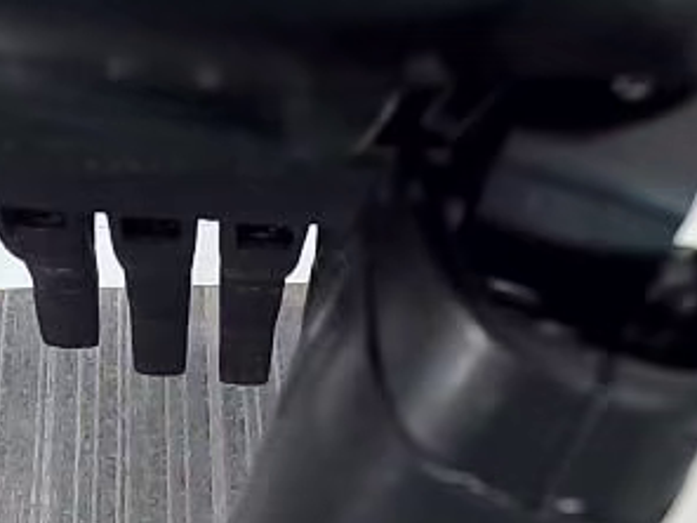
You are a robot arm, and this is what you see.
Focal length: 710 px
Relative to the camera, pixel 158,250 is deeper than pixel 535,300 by 2.2 in.
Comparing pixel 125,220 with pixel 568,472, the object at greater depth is pixel 125,220.
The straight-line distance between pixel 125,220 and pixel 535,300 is 2.6 in.
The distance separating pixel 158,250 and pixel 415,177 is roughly 2.5 in.
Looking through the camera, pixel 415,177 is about 2.3 in away.
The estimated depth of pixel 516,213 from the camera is 2.3 in.
